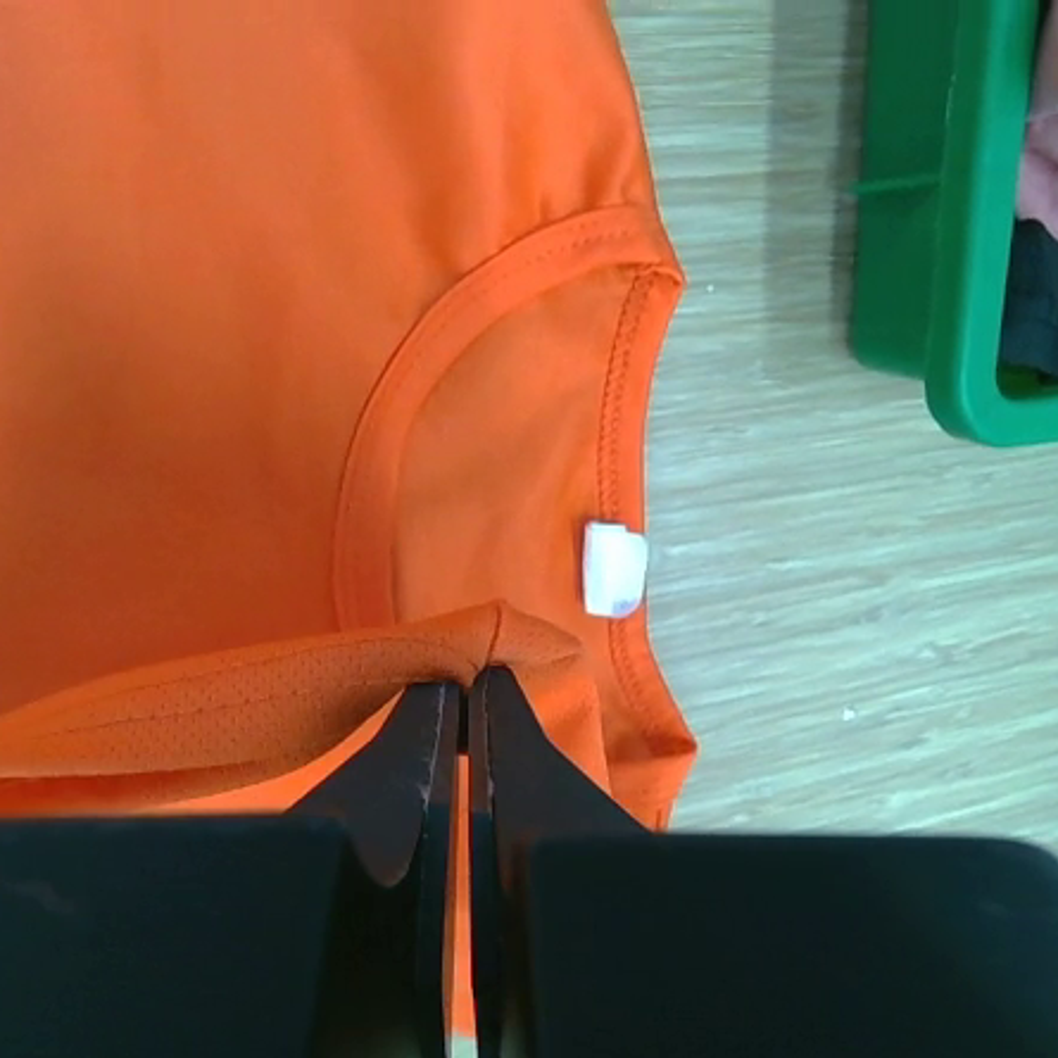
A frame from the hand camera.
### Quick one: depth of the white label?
Approx. 26.4 cm

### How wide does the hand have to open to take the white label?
Approx. 1.8 cm

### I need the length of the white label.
Approx. 2.7 cm

